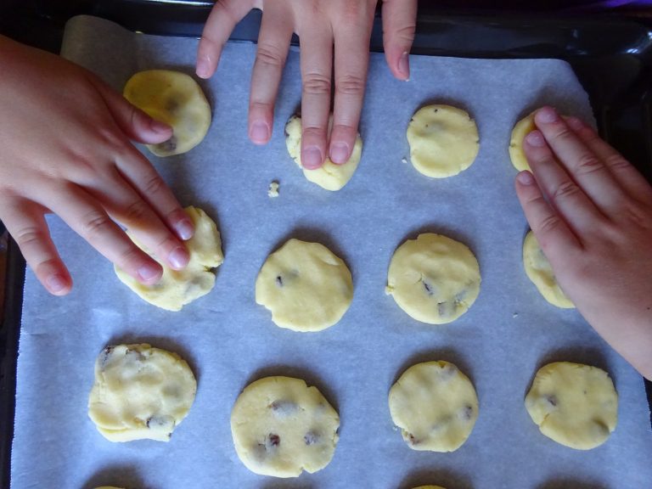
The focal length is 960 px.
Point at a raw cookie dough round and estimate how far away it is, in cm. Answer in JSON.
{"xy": [283, 427], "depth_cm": 43.3}
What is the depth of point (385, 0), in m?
0.446
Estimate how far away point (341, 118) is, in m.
0.440
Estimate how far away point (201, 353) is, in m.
0.437
